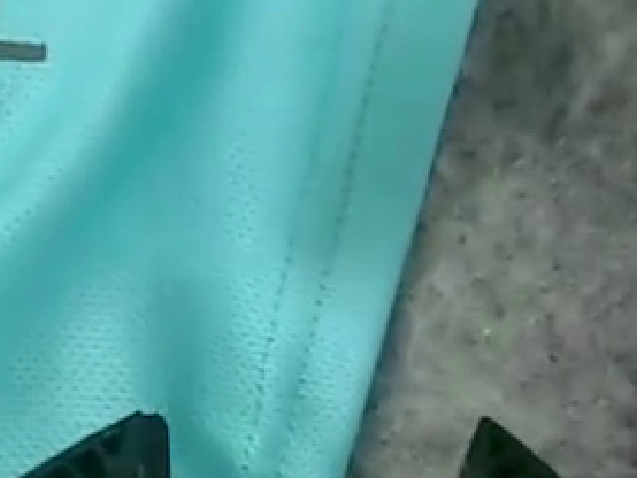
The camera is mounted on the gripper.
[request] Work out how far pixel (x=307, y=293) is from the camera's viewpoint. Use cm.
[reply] Depth: 15.9 centimetres.
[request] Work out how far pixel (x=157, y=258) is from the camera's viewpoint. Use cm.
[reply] Depth: 15.8 centimetres.
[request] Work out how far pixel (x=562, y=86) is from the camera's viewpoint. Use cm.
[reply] Depth: 16.1 centimetres.
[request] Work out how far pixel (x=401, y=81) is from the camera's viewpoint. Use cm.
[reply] Depth: 15.2 centimetres.
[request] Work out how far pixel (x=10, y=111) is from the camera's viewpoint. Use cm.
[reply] Depth: 15.4 centimetres.
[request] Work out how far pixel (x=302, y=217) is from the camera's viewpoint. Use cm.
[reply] Depth: 15.8 centimetres.
